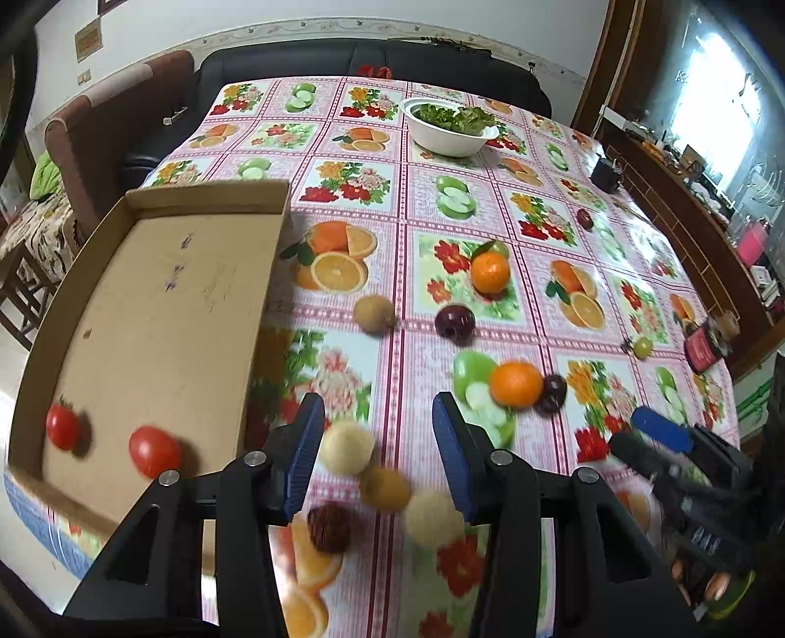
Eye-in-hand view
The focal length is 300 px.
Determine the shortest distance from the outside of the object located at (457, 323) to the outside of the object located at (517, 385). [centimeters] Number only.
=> 3
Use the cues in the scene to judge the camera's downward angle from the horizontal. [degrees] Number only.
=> 56
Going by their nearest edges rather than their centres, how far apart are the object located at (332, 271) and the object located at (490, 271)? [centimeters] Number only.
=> 8
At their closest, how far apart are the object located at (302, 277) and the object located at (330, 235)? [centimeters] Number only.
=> 2
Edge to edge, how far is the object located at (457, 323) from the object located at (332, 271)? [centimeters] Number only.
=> 6
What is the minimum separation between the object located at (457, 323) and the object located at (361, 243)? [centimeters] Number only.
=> 9
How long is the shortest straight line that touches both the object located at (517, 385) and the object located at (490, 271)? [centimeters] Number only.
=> 7
